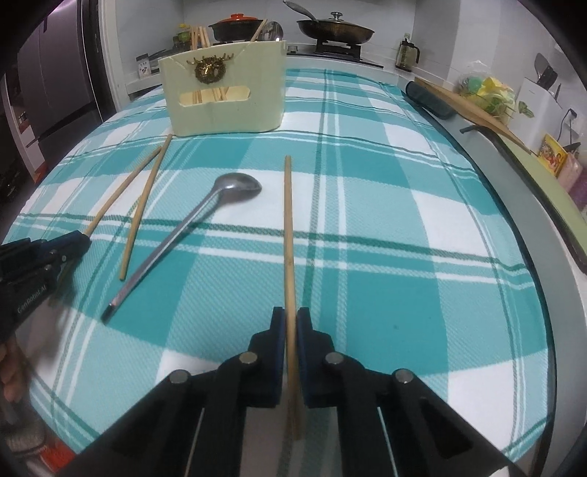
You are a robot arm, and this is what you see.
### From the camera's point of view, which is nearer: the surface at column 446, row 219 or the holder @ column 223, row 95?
The surface at column 446, row 219

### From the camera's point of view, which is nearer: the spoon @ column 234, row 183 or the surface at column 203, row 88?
The spoon @ column 234, row 183

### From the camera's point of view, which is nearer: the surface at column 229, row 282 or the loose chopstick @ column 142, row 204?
The surface at column 229, row 282

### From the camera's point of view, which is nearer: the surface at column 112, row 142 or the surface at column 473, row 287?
The surface at column 473, row 287

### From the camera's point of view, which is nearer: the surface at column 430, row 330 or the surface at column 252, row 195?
The surface at column 430, row 330

